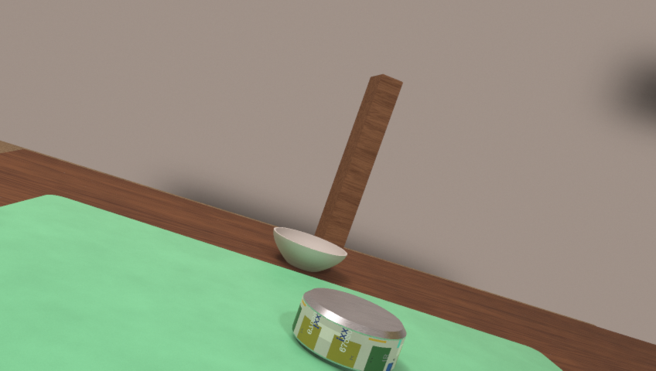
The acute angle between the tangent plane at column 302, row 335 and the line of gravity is 0°.
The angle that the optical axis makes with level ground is 3°.
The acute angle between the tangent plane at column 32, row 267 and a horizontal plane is 0°.
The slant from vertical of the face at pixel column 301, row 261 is 47°.
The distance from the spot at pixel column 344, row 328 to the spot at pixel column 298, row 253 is 25.1 cm.
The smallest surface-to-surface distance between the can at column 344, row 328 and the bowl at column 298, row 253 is 16.0 cm.
